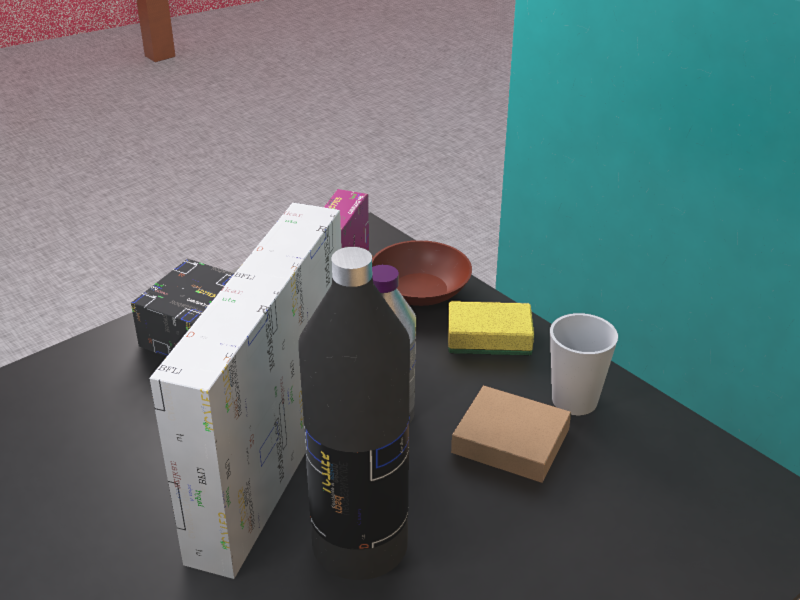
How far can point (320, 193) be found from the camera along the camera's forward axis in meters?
3.085

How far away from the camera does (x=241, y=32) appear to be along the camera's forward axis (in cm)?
418.9

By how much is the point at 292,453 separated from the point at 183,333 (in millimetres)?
217

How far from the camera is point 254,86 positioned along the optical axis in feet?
12.269

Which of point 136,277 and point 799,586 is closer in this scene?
point 799,586

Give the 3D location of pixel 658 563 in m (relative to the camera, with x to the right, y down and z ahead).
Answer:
(0.233, 0.237, 0.911)

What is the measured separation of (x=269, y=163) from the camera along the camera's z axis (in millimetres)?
3244

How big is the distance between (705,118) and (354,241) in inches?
19.36

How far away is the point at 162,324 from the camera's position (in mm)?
1124

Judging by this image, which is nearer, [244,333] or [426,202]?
[244,333]

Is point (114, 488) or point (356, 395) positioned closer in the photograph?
point (356, 395)

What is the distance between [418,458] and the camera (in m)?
1.020

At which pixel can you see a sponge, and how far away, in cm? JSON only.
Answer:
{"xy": [490, 328], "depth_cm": 114.7}

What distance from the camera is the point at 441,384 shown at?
1.114 metres

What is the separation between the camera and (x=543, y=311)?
165.0 cm

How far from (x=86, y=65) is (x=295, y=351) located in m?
3.298

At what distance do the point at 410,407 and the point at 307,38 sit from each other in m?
3.327

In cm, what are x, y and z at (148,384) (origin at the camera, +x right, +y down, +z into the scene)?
(-27.7, 9.3, 111.2)
